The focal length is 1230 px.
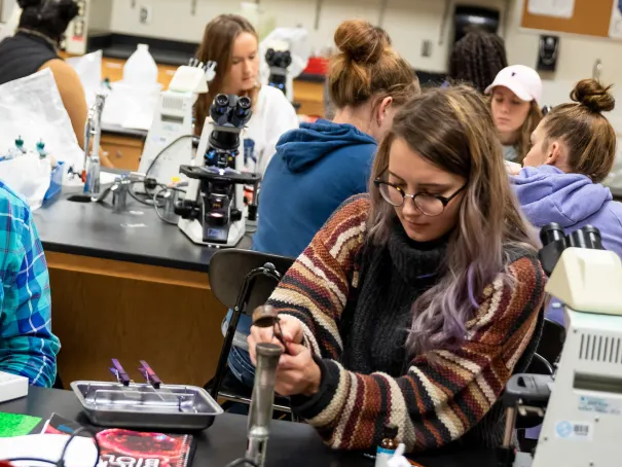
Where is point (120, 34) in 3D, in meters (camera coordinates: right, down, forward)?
(-1.24, -1.29, 8.00)

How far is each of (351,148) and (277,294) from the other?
3.28 ft

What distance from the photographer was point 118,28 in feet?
26.3

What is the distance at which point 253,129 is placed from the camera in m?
4.45

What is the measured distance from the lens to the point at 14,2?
8.04 m

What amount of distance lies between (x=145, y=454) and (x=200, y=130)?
2741 millimetres

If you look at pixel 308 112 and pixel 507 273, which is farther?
pixel 308 112

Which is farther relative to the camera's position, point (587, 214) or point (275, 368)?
point (587, 214)

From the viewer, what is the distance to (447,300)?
2052 millimetres

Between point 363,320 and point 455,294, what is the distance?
0.20 m

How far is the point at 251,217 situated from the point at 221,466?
2.17 metres

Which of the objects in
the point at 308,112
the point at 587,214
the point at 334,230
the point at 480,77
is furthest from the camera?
the point at 308,112

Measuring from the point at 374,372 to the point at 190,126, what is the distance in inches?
81.9

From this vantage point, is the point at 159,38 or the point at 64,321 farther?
the point at 159,38

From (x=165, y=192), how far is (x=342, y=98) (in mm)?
701

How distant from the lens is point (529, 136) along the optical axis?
14.5 feet

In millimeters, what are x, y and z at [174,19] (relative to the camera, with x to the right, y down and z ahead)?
(-883, -1381, 7961)

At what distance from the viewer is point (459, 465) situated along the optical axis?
6.36 ft

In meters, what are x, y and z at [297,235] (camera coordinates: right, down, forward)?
(-0.03, 0.00, 3.13)

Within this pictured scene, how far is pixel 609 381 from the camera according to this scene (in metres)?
1.62

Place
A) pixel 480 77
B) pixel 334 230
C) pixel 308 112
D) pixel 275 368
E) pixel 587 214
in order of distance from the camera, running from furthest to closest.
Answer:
pixel 308 112 → pixel 480 77 → pixel 587 214 → pixel 334 230 → pixel 275 368

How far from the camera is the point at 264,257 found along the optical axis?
273 centimetres

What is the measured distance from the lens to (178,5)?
26.1 ft
